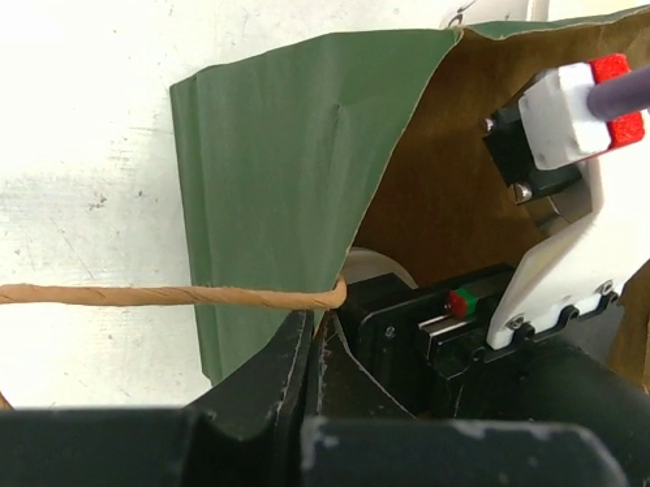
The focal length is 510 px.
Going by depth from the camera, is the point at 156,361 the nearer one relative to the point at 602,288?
no
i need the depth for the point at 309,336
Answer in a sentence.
Looking through the camera, the point at 309,336 is about 11.6 cm away.
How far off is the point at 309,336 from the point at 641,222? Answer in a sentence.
The distance separating the point at 641,222 and the point at 309,336 is roughly 9.6 cm.
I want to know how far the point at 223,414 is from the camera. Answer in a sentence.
Seen from the camera, the point at 223,414 lies at a depth of 7.3 cm.
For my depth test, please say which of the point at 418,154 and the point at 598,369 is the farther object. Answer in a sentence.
Seen from the camera, of the point at 418,154 and the point at 598,369 the further one is the point at 418,154.
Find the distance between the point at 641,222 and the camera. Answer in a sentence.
The point at 641,222 appears at a camera distance of 13.7 cm.
